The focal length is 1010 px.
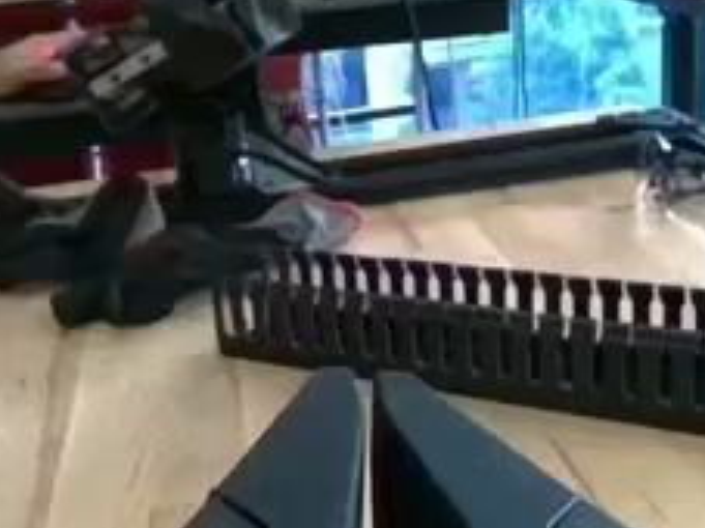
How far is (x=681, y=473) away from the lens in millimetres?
408

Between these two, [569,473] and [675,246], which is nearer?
[569,473]

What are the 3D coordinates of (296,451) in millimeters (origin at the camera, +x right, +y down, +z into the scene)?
(-5, 15, 83)

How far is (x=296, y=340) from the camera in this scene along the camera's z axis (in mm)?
529

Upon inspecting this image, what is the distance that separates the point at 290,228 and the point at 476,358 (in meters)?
0.231

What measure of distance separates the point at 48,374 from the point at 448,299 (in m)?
0.219

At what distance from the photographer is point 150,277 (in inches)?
23.99

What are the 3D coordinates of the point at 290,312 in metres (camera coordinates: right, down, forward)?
(-0.033, 0.025, 0.529)

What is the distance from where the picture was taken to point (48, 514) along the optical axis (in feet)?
1.370

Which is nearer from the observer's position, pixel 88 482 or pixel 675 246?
pixel 88 482

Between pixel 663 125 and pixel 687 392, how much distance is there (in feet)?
1.334

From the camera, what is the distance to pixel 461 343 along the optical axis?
481 millimetres

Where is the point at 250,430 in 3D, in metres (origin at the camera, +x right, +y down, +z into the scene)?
(-0.048, 0.077, 0.470)

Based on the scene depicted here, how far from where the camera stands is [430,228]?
69.6cm

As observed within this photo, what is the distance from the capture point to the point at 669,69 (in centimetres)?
273.0

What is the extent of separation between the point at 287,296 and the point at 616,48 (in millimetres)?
2641

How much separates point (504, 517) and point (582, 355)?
39.1 cm

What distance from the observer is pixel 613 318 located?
0.464 meters

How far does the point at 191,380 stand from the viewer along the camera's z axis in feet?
1.712

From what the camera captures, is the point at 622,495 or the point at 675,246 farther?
the point at 675,246

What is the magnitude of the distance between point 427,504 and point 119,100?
1.688ft
